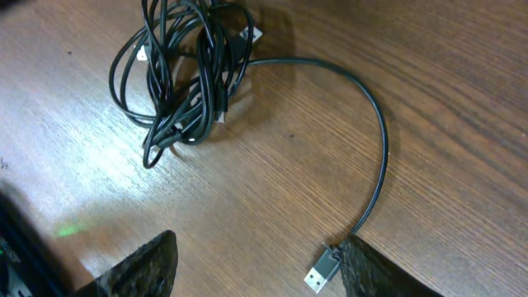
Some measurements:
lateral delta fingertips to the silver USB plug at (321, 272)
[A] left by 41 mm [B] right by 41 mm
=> [B] right by 41 mm
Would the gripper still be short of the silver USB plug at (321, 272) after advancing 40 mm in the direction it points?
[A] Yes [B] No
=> [A] Yes
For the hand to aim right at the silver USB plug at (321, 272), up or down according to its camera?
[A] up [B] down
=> [B] down
